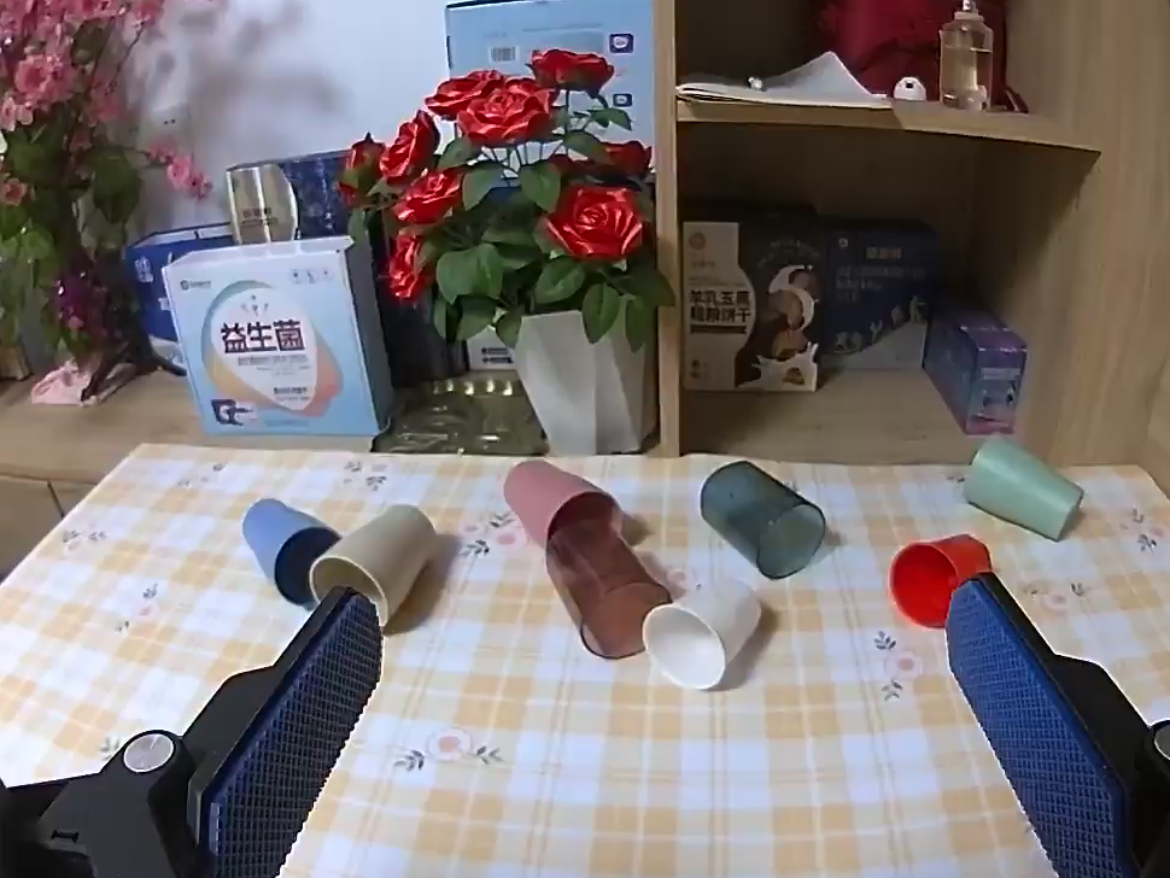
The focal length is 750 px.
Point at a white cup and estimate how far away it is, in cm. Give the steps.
Pixel: (692, 636)
Opposite edges: (665, 676), (730, 577)
Apparent size = √((730 − 665)² + (676 − 577)²) = 118 px
Actual size ≈ 8.3 cm
Distance = focal length × actual size ÷ apparent size = 750 × 8.3 ÷ 118 = 52.8 cm
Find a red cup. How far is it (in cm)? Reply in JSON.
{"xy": [926, 571], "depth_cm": 54.5}
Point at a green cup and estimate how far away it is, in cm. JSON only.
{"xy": [1007, 484], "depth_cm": 62.4}
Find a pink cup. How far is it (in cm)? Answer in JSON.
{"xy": [545, 495], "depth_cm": 59.9}
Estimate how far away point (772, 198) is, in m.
0.975
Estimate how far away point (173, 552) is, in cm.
60.1
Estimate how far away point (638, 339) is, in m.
0.651
